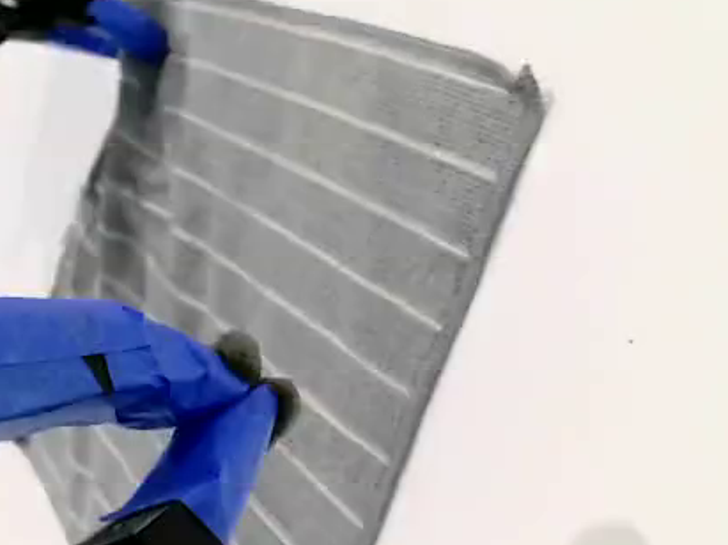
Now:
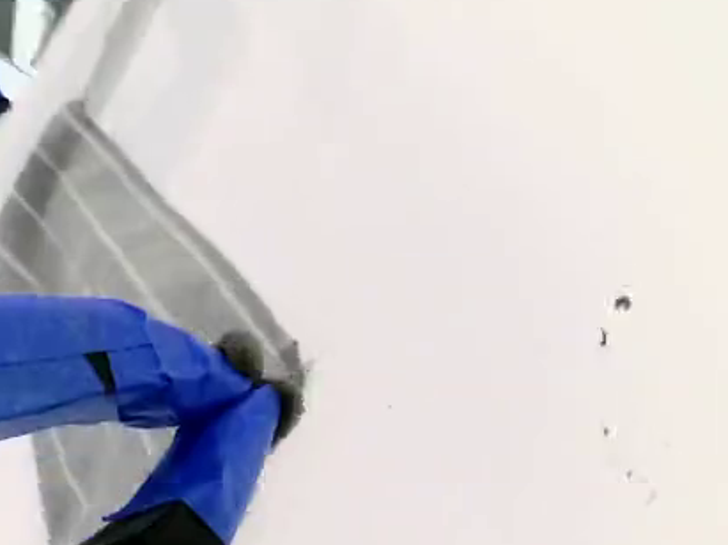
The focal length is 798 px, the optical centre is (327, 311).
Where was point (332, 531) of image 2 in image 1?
[583, 483]
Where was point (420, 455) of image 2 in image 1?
[671, 395]
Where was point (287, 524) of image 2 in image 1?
[525, 480]
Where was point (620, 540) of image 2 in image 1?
out of view
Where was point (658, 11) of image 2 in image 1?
out of view
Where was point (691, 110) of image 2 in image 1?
out of view
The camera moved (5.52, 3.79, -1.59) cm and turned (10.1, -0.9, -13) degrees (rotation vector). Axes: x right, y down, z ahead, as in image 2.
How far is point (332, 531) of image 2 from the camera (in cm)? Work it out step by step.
Same point in image 1: (583, 483)
Lens distortion: small
With the camera's turn undone = (583, 483) rotated by (-10.1, 0.9, 13) degrees = (548, 698)
Disparity in x = 548 - 332 = 216 px
Pixels from centre = 548 - 327 = 221 px
Depth = (focal length * move right - pixels from centre * move ahead) / disparity = (798 * 5.52 - 221 * (-1.59)) / 216 = (4404.96 - (-351.39)) / 216 = 4756.35 / 216 = 22.0 cm
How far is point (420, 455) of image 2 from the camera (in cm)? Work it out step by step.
Same point in image 1: (671, 395)
Lens distortion: small
With the camera's turn undone = (671, 395) rotated by (-10.1, 0.9, 13) degrees = (656, 623)
Disparity in x = 656 - 420 = 236 px
Pixels from centre = 656 - 327 = 329 px
Depth = (focal length * move right - pixels from centre * move ahead) / disparity = (798 * 5.52 - 329 * (-1.59)) / 236 = (4404.96 - (-523.11)) / 236 = 4928.07 / 236 = 20.9 cm
